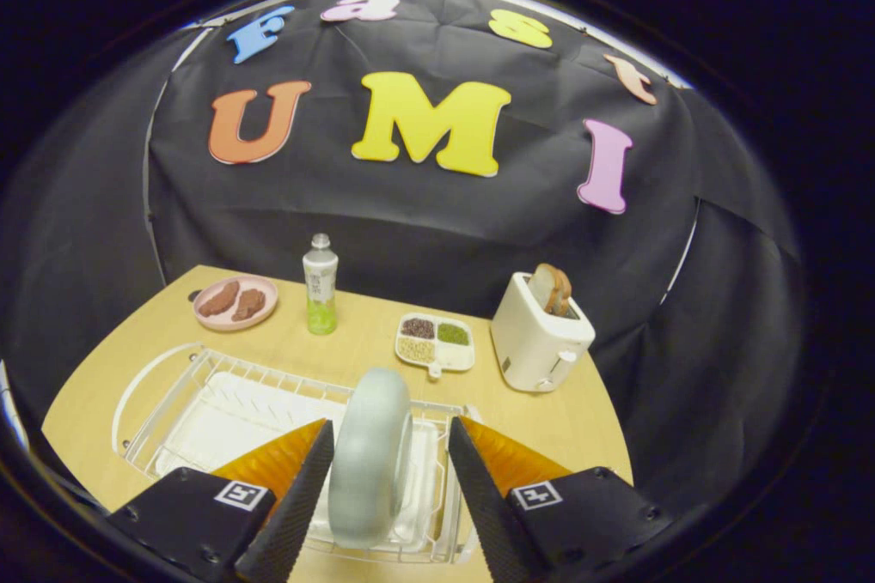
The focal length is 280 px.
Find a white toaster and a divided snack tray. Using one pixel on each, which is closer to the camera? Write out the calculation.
White toaster: pixel (539, 338), depth ≈ 41.1 cm
Divided snack tray: pixel (436, 343), depth ≈ 57.4 cm
Compare the depths: 41.1 < 57.4
Closer: white toaster
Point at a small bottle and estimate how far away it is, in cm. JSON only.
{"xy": [320, 285], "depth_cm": 49.1}
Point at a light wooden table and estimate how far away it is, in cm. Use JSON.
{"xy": [578, 419], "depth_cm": 43.8}
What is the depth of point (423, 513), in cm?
26.3
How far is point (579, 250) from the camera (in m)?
0.614
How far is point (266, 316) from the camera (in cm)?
56.3
